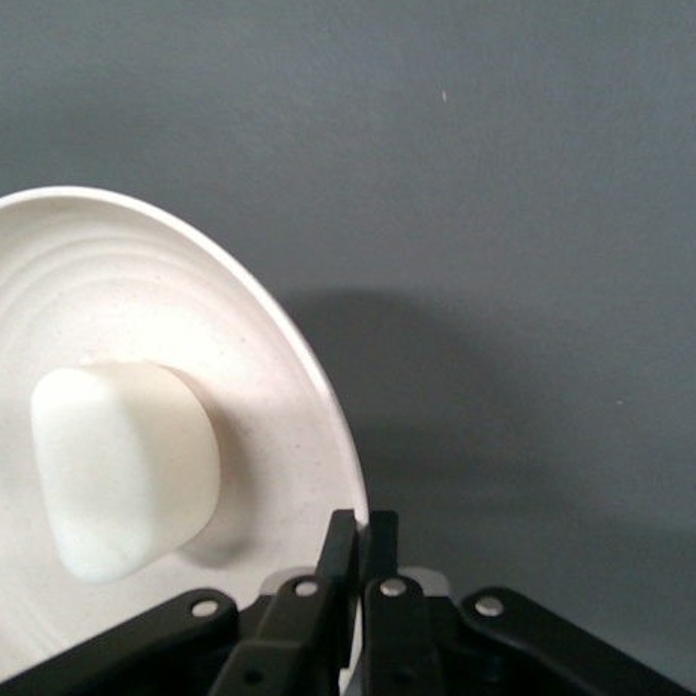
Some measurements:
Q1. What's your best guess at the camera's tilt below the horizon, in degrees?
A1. 70

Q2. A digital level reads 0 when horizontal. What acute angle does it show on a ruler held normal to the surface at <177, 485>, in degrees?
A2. 7

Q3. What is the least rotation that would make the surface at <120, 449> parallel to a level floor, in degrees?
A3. 19

